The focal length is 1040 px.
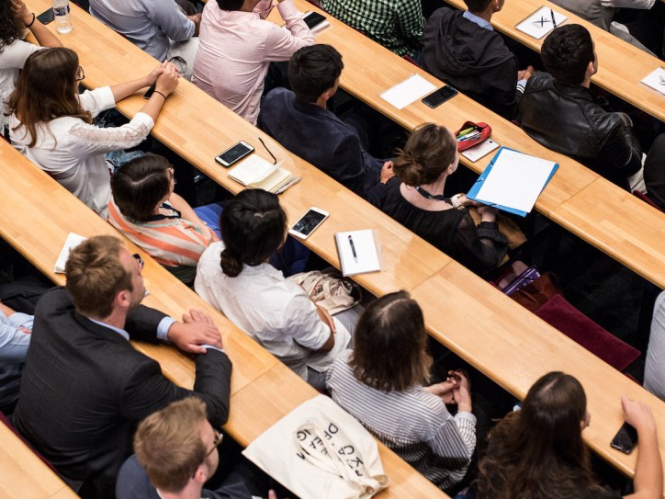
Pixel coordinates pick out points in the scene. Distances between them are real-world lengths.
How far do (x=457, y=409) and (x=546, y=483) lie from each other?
97cm

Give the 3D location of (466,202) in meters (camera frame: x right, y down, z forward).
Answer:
(0.65, -0.23, 5.04)

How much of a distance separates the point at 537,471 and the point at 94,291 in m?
1.71

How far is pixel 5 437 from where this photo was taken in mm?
3990

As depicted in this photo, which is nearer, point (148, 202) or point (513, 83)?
point (148, 202)

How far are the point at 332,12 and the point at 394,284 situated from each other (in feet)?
8.10

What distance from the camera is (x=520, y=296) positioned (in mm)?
4869

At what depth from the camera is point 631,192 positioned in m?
5.38

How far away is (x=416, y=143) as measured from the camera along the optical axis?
465 centimetres

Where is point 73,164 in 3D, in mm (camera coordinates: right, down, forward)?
(-1291, -425, 5153)

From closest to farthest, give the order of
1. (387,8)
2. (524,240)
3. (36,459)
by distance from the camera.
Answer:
1. (36,459)
2. (524,240)
3. (387,8)

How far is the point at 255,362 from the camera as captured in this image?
13.9 ft

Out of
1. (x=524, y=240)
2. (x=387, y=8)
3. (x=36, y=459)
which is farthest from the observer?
(x=387, y=8)

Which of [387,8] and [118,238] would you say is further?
[387,8]

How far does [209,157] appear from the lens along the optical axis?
17.0 ft

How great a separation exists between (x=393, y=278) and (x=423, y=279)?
0.44 ft

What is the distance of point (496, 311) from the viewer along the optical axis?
14.6 ft

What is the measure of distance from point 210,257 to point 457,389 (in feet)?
3.88

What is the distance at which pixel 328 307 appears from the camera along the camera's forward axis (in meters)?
4.73

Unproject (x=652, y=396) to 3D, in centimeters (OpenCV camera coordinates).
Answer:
(127, 58, 414)

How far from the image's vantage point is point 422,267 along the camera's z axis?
4651mm

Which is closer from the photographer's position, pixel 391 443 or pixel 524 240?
pixel 391 443

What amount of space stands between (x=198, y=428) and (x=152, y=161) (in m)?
1.48
